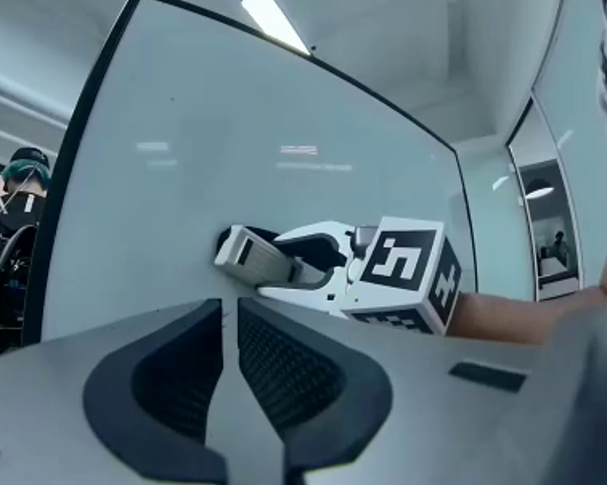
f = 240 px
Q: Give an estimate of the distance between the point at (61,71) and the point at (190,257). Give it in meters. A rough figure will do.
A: 2.10 m.
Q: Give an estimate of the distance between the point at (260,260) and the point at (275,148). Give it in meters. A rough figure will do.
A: 0.18 m.
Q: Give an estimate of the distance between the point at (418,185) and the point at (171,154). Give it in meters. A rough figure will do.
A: 0.63 m.
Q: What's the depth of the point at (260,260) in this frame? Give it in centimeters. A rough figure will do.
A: 29 cm.
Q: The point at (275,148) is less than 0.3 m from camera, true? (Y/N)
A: N.
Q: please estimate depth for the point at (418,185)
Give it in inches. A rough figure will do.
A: 26 in.
